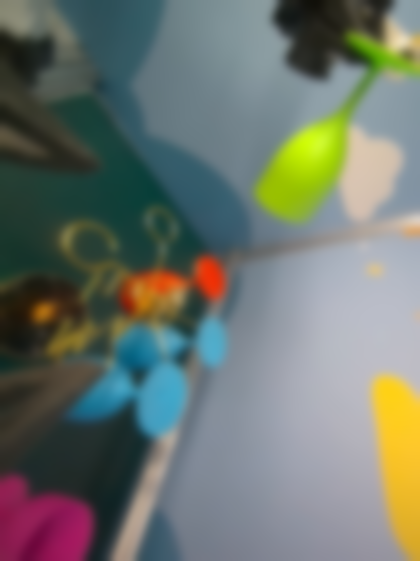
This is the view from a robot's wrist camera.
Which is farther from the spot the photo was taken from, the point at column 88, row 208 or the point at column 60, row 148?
The point at column 88, row 208
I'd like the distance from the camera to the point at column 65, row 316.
0.501 meters
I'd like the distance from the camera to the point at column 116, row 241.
0.640 meters
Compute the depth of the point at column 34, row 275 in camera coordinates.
0.467 meters
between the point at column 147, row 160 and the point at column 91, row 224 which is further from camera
The point at column 147, row 160
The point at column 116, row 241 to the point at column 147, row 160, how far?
0.370 meters
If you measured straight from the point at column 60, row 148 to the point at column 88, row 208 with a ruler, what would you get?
0.577 meters
